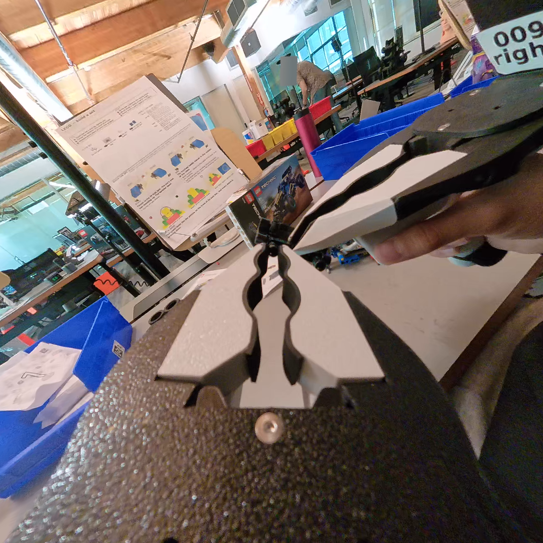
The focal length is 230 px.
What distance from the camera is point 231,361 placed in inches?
2.68

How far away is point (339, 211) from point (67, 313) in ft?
9.164

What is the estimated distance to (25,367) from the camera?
0.459m

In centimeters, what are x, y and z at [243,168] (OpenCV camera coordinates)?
(-8.1, -29.1, 64.6)

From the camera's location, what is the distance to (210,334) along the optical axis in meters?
0.076

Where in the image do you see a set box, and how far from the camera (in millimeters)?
(273, 200), 572 millimeters

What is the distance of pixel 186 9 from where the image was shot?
435.8 centimetres

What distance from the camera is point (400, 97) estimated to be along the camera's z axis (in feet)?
11.711

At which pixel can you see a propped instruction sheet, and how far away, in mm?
(152,164), 599 mm

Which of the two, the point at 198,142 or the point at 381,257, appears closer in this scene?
the point at 381,257

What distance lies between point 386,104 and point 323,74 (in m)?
0.910

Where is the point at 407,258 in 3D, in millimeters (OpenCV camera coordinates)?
(89, -8, 149)

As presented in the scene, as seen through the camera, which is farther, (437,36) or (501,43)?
(437,36)

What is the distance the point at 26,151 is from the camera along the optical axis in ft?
15.824

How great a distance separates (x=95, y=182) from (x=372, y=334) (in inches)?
75.09

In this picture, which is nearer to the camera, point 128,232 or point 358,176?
point 358,176

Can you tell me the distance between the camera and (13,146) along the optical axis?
495.6 centimetres

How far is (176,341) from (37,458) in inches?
17.79

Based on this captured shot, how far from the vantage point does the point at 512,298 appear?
0.769ft

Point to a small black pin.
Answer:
[271,245]
